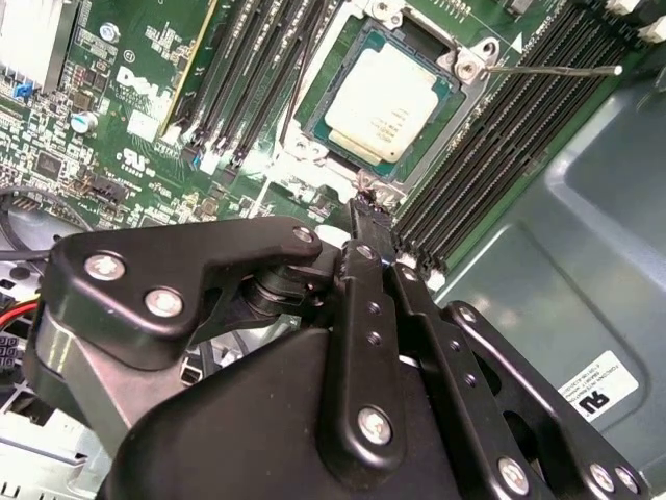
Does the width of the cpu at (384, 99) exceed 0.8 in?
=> Yes.
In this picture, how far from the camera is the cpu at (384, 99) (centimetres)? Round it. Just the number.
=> 19
